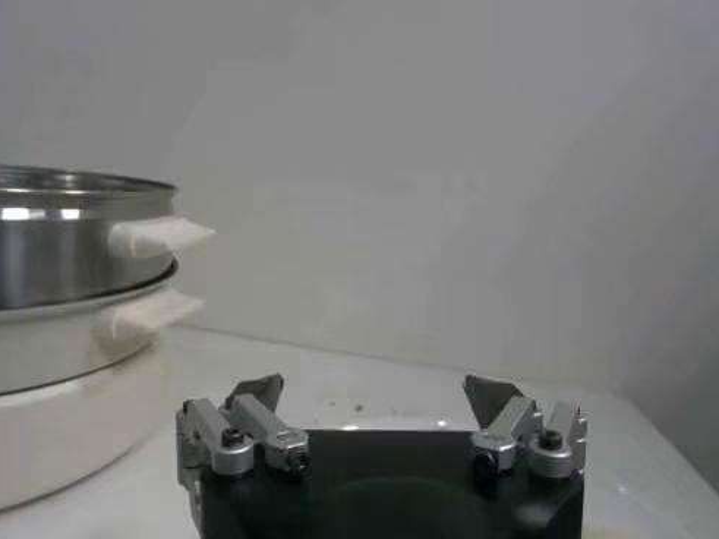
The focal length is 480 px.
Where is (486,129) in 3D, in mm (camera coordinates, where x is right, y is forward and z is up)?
(158, 598, 174)

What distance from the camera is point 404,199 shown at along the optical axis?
0.630 meters

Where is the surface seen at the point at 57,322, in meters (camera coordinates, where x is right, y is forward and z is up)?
(-0.202, 0.316, -0.036)

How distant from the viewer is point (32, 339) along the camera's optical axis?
307mm

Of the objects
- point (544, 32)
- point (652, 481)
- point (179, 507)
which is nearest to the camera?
point (179, 507)

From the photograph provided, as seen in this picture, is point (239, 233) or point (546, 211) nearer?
point (546, 211)

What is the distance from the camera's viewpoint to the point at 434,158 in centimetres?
61.5

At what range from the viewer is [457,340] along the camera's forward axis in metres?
0.658

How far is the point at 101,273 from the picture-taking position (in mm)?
331

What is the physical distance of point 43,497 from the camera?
345 mm

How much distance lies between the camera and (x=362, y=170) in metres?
0.632

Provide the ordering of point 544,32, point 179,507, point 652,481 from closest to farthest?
1. point 179,507
2. point 652,481
3. point 544,32

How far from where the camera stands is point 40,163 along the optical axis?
70.3 centimetres

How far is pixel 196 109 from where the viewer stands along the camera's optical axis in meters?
0.651

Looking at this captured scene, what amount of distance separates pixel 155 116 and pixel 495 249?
19.62 inches

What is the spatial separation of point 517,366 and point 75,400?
0.526m

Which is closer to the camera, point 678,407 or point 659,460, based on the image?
point 659,460

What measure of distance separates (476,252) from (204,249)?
38.1 cm

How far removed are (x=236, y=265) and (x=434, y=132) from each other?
0.328 meters

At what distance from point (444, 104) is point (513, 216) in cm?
16.5

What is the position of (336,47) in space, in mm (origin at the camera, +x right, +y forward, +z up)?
(-30, 609, 282)

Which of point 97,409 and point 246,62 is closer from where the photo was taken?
point 97,409

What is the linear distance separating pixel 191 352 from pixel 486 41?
0.540 m
